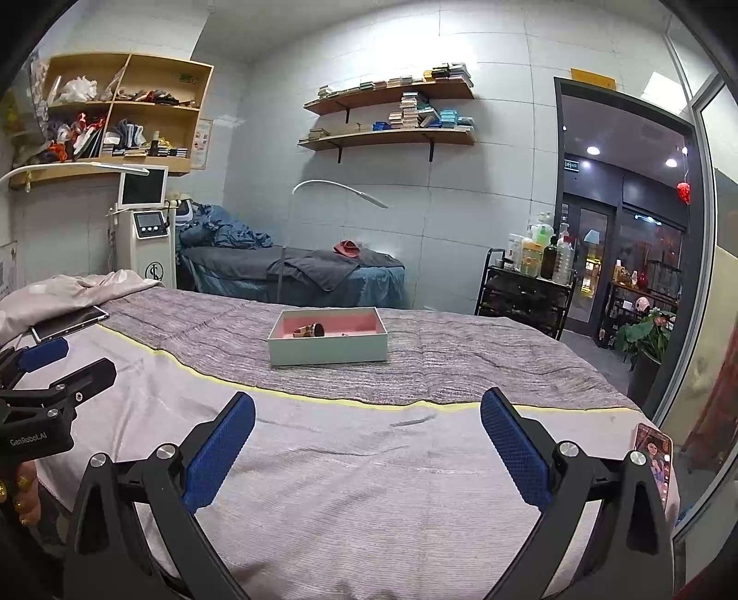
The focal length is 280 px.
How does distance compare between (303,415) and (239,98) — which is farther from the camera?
(239,98)

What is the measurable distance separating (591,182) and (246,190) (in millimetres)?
4669

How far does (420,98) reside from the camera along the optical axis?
126.6 centimetres

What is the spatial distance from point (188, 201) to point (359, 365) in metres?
2.582

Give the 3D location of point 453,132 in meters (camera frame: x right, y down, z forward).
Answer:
(0.437, -0.918, 1.199)

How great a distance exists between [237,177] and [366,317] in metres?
2.671

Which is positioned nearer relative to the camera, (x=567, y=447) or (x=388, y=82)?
(x=567, y=447)

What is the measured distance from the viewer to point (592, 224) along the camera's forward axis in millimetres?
3114

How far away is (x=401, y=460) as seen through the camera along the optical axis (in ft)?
0.801

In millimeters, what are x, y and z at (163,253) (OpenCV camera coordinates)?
(-1222, -343, 1335)

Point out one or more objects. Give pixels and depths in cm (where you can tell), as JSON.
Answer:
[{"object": "brown-strapped watch", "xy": [310, 330]}, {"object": "phone", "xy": [655, 454]}, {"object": "pale green jewelry box", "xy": [328, 348], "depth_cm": 45.2}]

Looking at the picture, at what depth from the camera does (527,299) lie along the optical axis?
90.2 cm

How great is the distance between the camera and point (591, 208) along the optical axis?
3.072 meters

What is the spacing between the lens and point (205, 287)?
1.604 metres

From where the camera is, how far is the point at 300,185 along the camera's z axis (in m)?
1.974

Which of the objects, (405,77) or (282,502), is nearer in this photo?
(282,502)

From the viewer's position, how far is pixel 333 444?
263mm

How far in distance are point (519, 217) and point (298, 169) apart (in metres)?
1.654
